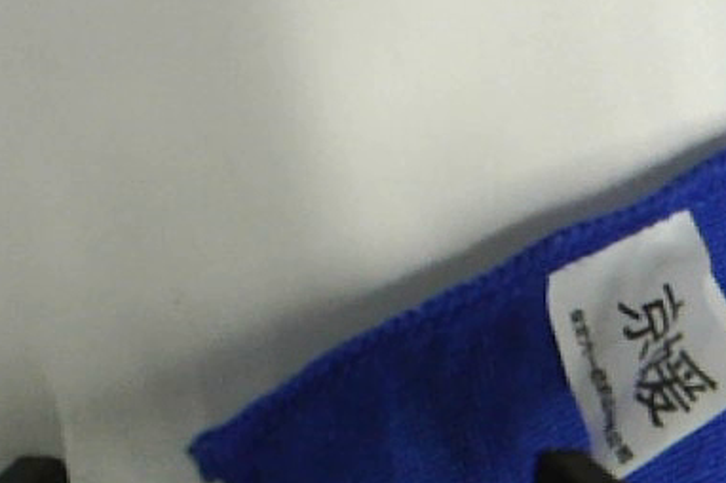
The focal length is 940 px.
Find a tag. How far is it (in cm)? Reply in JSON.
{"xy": [658, 347], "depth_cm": 13.4}
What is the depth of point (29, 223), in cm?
11.9
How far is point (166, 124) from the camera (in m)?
0.122
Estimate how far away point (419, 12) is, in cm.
12.8
